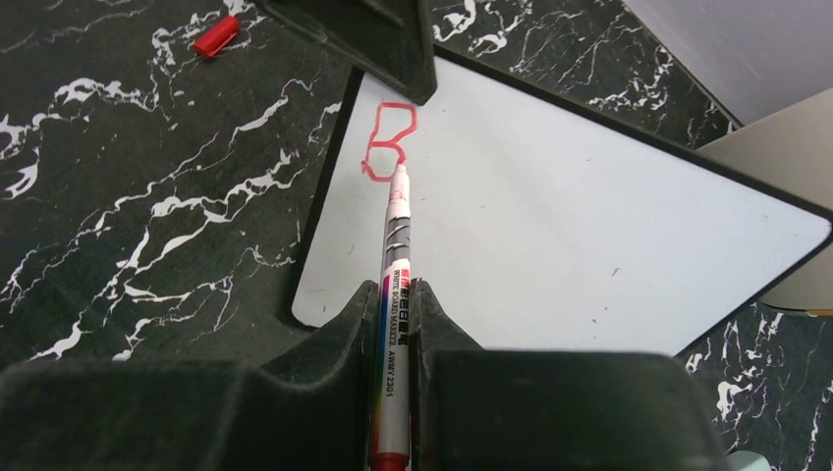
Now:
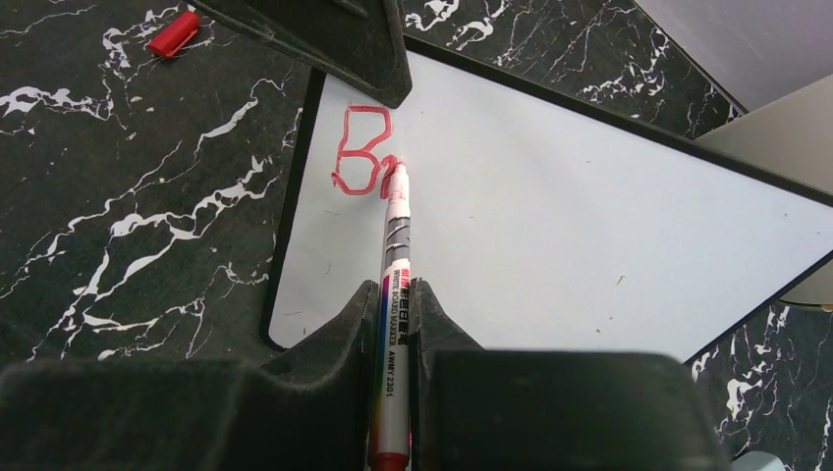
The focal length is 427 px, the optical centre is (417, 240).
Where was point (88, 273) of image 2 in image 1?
[130, 248]
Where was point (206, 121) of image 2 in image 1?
[241, 115]
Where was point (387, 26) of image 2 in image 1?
[420, 34]
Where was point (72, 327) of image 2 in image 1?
[114, 296]
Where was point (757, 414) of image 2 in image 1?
[746, 416]
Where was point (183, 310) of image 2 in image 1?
[213, 286]
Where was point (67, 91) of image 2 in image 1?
[119, 83]
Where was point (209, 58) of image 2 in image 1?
[246, 59]
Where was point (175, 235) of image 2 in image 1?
[208, 218]
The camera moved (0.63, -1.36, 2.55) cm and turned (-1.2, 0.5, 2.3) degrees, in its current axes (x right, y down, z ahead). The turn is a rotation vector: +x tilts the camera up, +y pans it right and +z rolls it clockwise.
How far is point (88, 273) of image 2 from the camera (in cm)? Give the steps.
Same point in image 1: (130, 248)
Lens distortion: small
With the camera's turn undone = (130, 248) rotated by (1.2, -0.5, -2.3) degrees = (125, 251)
Shift in x = 125 - 88 = 37 px
Pixels from centre = 125 - 417 = -292 px
Depth = (focal length × move right - pixels from centre × move ahead) / shift = (427 × 0.63 - (-292) × 2.55) / 37 = (269.01 - (-744.6)) / 37 = 1013.61 / 37 = 27.4 cm
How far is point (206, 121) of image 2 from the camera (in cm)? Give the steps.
Same point in image 1: (241, 115)
Lens distortion: small
With the camera's turn undone = (241, 115) rotated by (1.2, -0.5, -2.3) degrees = (230, 112)
Shift in x = 230 - 206 = 24 px
Pixels from centre = 230 - 417 = -187 px
Depth = (focal length × move right - pixels from centre × move ahead) / shift = (427 × 0.63 - (-187) × 2.55) / 24 = (269.01 - (-476.85)) / 24 = 745.86 / 24 = 31.1 cm
